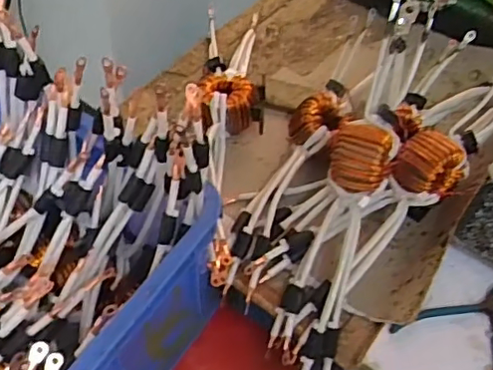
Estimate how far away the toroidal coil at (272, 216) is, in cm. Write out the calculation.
Opposite edges: (338, 82), (223, 295)
Real span ≈ 30.4 cm
Span in the image = √((338 − 223)² + (295 − 82)²) = 242 px
Focal length ≈ 580 px
Distance from the camera = focal length × real span ÷ span in the image = 580 × 30.4 ÷ 242 = 72.9 cm
